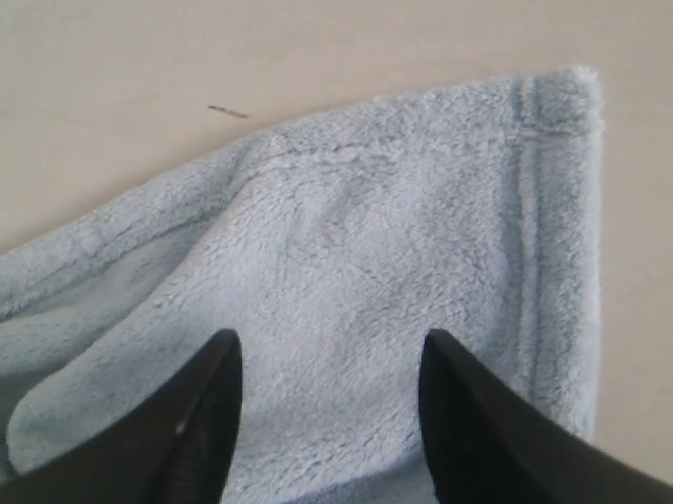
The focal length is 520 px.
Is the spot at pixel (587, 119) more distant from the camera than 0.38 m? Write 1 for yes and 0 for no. 0
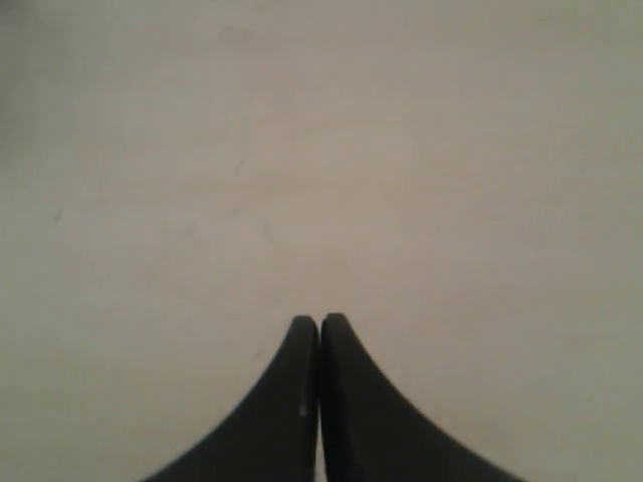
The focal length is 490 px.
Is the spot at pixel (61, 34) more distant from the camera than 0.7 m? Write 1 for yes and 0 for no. 0
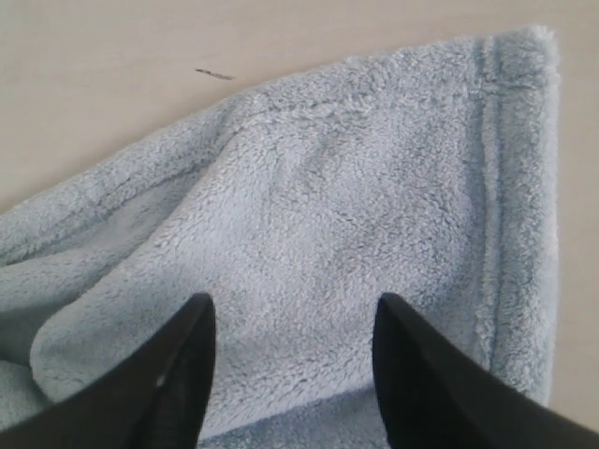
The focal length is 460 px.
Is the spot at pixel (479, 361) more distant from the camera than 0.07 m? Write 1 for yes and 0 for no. 1
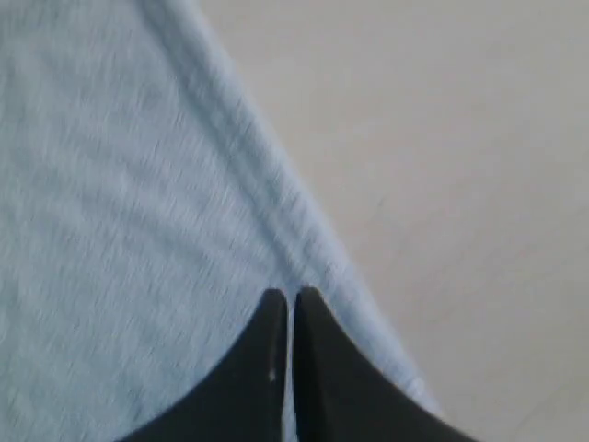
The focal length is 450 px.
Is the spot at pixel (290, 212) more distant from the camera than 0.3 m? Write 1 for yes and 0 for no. 0
